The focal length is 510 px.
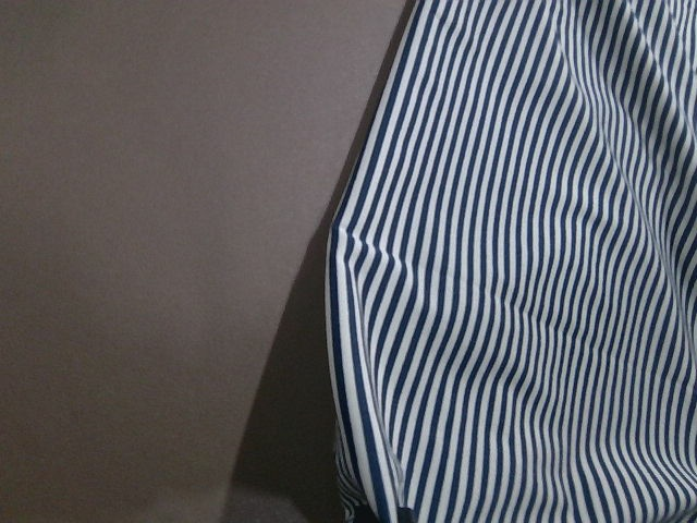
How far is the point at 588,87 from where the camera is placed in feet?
0.879

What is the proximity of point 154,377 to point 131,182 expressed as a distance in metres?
0.065

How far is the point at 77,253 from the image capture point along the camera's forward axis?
0.160 meters

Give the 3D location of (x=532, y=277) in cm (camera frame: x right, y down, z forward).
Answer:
(8.3, 0.6, 22.9)

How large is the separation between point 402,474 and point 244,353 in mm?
71

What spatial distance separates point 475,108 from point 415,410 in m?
0.139

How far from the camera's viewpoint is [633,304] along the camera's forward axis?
0.254m

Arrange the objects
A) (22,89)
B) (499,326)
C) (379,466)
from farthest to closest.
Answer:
(499,326), (22,89), (379,466)

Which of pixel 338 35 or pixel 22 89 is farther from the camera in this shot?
pixel 338 35

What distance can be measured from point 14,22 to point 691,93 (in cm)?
34.2

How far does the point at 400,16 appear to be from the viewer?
22.9 centimetres

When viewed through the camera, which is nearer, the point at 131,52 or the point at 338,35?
the point at 131,52

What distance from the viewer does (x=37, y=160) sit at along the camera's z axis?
15.9 cm

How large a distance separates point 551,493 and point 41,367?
19.7cm

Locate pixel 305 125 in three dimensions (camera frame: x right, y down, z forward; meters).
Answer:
(-0.017, -0.055, 0.201)

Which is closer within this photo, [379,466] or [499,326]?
[379,466]

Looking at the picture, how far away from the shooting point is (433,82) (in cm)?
22.6

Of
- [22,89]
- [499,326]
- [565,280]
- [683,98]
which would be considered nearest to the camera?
[22,89]

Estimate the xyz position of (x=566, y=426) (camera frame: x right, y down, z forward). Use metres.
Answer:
(0.097, 0.072, 0.225)

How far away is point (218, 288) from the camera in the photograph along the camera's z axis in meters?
0.176

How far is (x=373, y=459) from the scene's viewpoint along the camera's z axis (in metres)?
0.140

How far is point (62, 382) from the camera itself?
153 mm

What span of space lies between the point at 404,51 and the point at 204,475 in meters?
0.188
